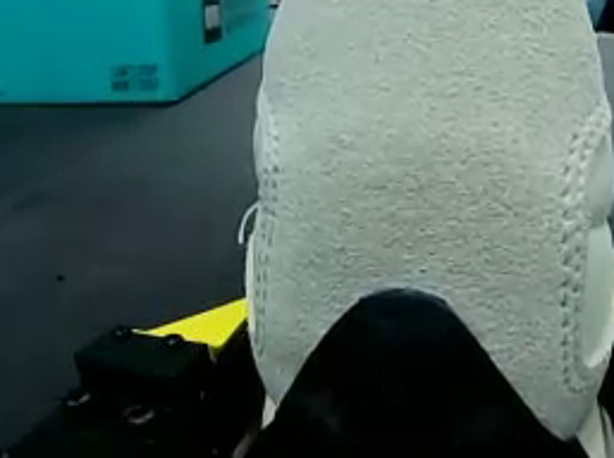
Prompt: In three-dimensional space, how far apart are point [118, 335] and point [416, 58]? Tell me briefly.
Response: That's roughly 7.1 centimeters.

Prompt: Give the depth of point [118, 335] relative to the camera. Tell me briefly.
Response: Depth: 8.9 centimeters.

Prompt: which is deeper point [137, 187] or point [416, 58]
Tell me briefly.
Response: Point [137, 187] is further away.

Prompt: distance camera point [244, 48]
Tell me briefly.
Response: 62.6 centimeters or so.

Prompt: Under 30 centimeters from the camera, point [53, 366]?
Response: yep

Prompt: How long would a straight line from point [137, 187] to point [393, 268] be? Tell me briefly.
Response: About 24.5 centimeters, straight-line.

